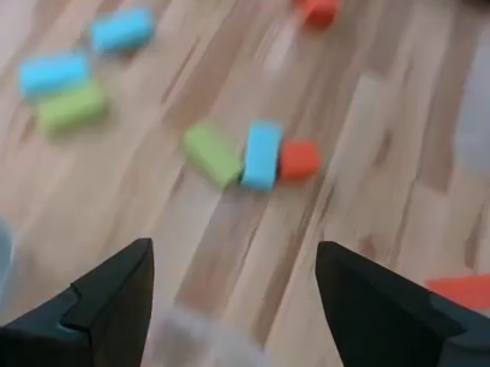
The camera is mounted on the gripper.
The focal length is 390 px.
If the gripper's shell got scuffed by the red-orange block seen at 298,160, which side, left or right in the camera's view, would the scuff most likely be on? Format: JSON

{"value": "right"}

If the photo were read like a map with north at the top, which of the cyan block seen at 49,73 or the red-orange block seen at 298,160 would be further north? Format: JSON

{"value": "the cyan block"}

Dragging the mouse pointer from the green block seen at 213,155 to the red-orange block seen at 298,160 in this image, which way would it move, right or left? Format: JSON

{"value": "right"}

If the arms must not cross, with one working from the image's left and the other from its right, which object goes to the left arm, the cyan block seen at 49,73 or the green block seen at 213,155? Format: JSON

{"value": "the cyan block"}

If you had to point to where the cyan block seen at 49,73 isn't, would you point right or left of centre? Format: JSON

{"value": "right"}

